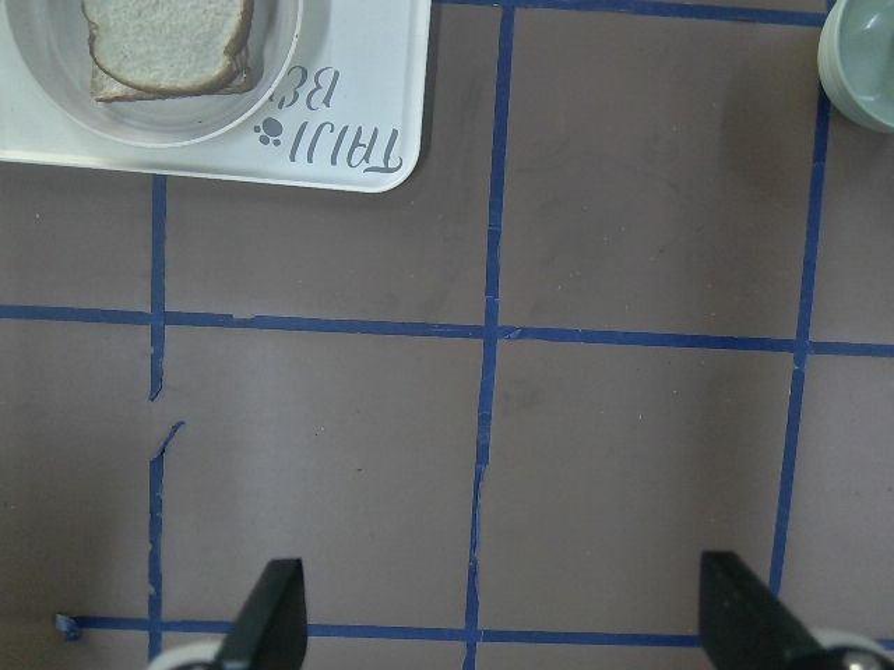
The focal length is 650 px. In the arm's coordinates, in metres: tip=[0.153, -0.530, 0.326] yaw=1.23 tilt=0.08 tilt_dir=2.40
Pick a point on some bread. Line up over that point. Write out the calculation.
Bread: pixel (159, 48)
Going straight down, the gripper lands at: (454, 396)
Offset right in the picture: about -0.187 m
Offset up in the picture: about 0.239 m
Picture right, in the arm's axes = (cos(yaw), sin(yaw)) = (cos(1.23), sin(1.23)) = (0.334, 0.942)
Picture up, in the arm's axes = (-sin(yaw), cos(yaw)) = (-0.942, 0.334)
Move = offset right * picture right + offset up * picture up = -0.187 * (0.334, 0.942) + 0.239 * (-0.942, 0.334) = (-0.288, -0.096) m
Goal = tip + move = (0.153, -0.530) + (-0.288, -0.096) = (-0.135, -0.626) m
Distance to move = sqrt((-0.288)^2 + (-0.096)^2) = 0.304 m
Already lined up (within 0.02 m)? 0.304 >= 0.02, so no
